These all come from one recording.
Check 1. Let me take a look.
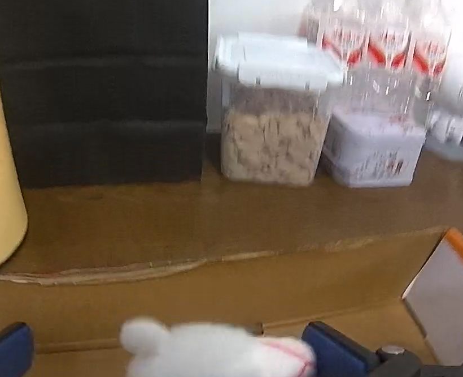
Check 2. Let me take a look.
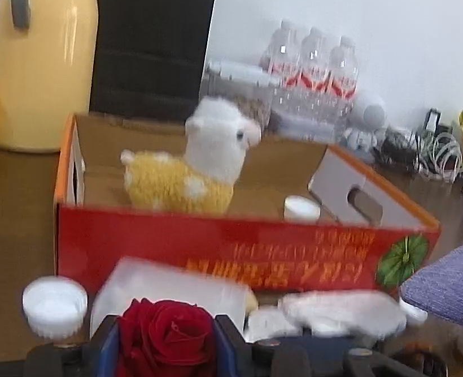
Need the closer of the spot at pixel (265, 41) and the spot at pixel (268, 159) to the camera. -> The spot at pixel (268, 159).
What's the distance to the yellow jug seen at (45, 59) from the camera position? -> 0.455m.
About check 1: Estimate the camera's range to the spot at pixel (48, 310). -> 0.214m.
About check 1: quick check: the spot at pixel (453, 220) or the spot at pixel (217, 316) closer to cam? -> The spot at pixel (217, 316).
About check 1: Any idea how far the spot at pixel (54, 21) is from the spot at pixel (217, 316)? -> 0.273m.
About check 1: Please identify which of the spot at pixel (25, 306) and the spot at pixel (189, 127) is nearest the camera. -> The spot at pixel (25, 306).
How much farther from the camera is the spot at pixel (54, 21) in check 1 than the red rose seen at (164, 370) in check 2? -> 0.196m.
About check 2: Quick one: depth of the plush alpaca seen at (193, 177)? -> 0.379m.
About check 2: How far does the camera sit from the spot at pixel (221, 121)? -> 0.364m.
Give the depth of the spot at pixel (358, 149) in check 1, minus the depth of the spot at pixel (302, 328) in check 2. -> 0.143m.
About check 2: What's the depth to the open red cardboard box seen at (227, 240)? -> 0.282m.
